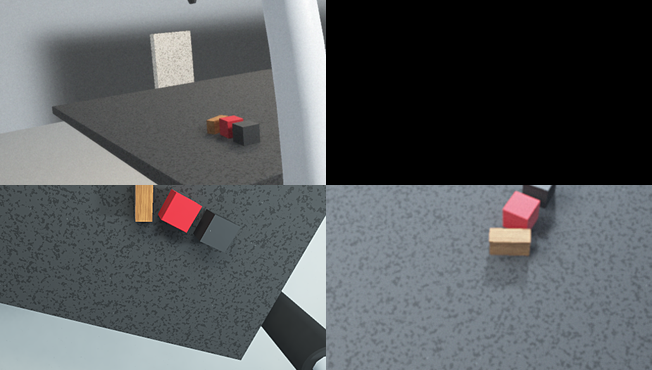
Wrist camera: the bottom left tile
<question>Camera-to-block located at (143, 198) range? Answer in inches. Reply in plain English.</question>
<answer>From the viewpoint of this photo, the block located at (143, 198) is 12.8 in away.</answer>
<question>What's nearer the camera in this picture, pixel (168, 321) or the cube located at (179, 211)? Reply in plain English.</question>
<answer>Pixel (168, 321) and the cube located at (179, 211) differ in depth, and the closer of them is the cube located at (179, 211).</answer>
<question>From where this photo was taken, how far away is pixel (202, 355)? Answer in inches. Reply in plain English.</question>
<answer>Pixel (202, 355) lies at roughly 63.5 in from the camera.</answer>
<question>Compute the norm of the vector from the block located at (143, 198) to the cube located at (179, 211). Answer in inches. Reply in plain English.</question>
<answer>Measured in 3D, the distance from the block located at (143, 198) to the cube located at (179, 211) is 1.8 in.</answer>
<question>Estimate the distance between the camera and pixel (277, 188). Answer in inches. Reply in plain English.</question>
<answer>Along the camera's viewing axis, pixel (277, 188) is 14.8 in out.</answer>
